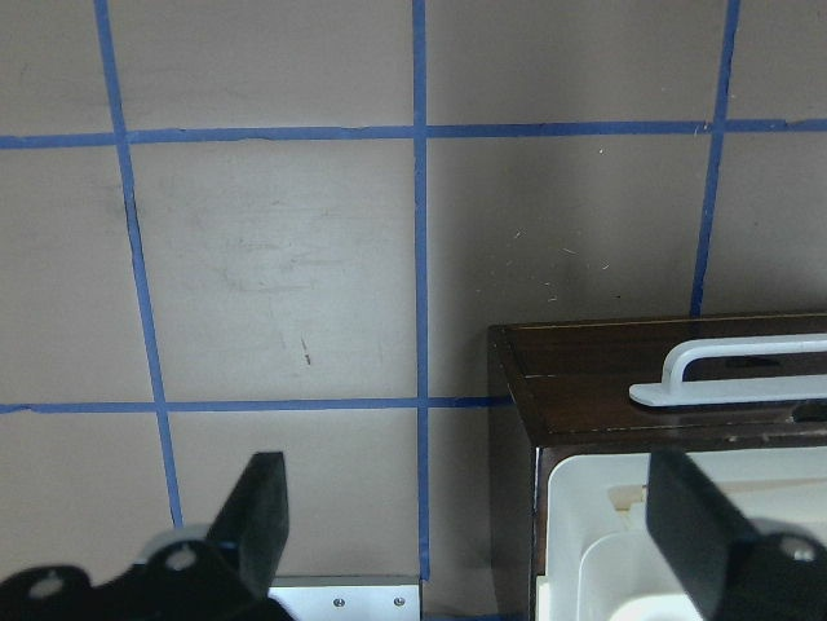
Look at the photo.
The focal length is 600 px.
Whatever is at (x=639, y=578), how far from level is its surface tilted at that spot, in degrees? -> 85
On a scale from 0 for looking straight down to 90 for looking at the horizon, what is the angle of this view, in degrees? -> 17
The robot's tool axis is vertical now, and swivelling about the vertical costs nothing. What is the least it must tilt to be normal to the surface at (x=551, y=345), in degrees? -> 90
